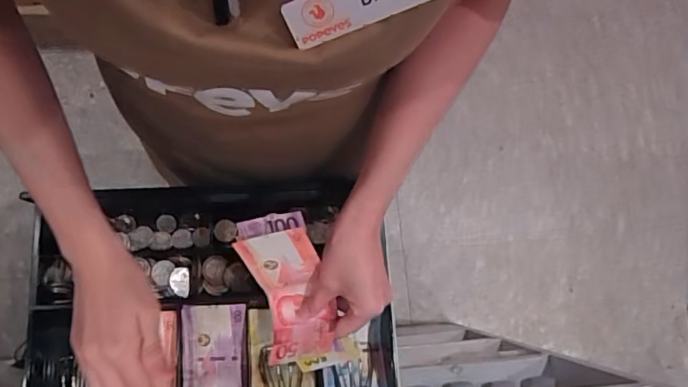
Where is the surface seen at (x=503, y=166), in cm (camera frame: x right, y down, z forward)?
(40.7, -7.1, 139.9)

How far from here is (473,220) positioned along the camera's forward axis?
1373 millimetres

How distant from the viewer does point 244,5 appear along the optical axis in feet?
0.79

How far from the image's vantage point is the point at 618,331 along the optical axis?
1.36 m

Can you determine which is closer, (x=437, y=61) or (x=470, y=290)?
(x=437, y=61)

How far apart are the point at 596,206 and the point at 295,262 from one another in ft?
3.73

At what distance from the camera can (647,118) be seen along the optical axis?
1.41 metres

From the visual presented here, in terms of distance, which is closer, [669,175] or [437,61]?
[437,61]

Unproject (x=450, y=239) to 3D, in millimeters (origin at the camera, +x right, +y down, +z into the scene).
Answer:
(265, 116, 1367)

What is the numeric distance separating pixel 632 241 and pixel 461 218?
42.6cm

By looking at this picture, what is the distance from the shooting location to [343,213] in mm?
461

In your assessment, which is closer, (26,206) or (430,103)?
(430,103)

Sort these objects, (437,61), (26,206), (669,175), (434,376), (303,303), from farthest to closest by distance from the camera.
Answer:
(669,175), (26,206), (434,376), (303,303), (437,61)

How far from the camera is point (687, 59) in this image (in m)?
1.45

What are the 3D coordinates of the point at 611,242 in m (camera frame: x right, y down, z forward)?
(0.665, 0.121, 1.397)

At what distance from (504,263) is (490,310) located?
0.12 metres

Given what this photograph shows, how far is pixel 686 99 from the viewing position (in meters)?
1.42

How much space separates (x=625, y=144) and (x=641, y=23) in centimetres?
32.2

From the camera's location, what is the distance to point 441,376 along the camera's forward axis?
82.3 cm

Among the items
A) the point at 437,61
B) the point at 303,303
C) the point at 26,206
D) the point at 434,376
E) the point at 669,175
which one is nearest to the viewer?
the point at 437,61

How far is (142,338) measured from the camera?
1.264 feet

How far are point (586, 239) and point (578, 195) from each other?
0.11 m

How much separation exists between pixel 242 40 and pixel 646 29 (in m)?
1.49
